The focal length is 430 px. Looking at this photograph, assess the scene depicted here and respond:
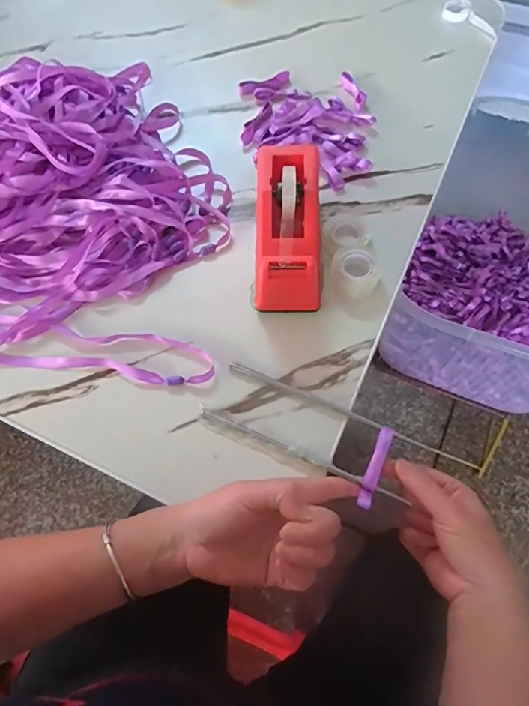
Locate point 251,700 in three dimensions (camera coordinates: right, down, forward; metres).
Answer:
(-0.014, 0.382, 0.471)

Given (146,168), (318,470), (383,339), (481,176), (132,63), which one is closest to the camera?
(318,470)

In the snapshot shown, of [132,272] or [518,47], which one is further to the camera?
[518,47]

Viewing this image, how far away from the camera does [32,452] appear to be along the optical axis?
1.11 meters

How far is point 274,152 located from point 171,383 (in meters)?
0.24

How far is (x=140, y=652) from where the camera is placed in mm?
484

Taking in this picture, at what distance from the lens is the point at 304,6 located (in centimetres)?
62.0

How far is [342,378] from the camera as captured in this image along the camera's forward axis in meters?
0.38

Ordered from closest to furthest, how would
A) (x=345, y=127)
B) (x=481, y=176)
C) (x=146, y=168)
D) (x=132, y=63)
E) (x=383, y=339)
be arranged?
(x=146, y=168)
(x=345, y=127)
(x=132, y=63)
(x=383, y=339)
(x=481, y=176)

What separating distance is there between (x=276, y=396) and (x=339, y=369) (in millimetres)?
62

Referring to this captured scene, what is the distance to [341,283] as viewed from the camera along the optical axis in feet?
1.36

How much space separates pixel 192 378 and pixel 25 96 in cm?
40.0

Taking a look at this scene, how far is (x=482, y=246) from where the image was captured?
869 millimetres

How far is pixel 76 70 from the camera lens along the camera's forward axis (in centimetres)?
50.8

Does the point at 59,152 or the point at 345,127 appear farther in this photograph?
the point at 345,127

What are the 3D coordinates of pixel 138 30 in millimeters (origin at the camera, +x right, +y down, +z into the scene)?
(-180, -462, 613)

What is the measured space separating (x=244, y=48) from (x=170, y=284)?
394 mm

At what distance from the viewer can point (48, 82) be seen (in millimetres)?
489

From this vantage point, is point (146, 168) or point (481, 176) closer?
point (146, 168)

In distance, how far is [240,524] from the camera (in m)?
0.30

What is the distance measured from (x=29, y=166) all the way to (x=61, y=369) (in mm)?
230

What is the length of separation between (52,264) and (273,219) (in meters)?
0.23

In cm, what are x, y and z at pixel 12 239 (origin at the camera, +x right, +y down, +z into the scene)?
(-25.9, -11.7, 43.9)
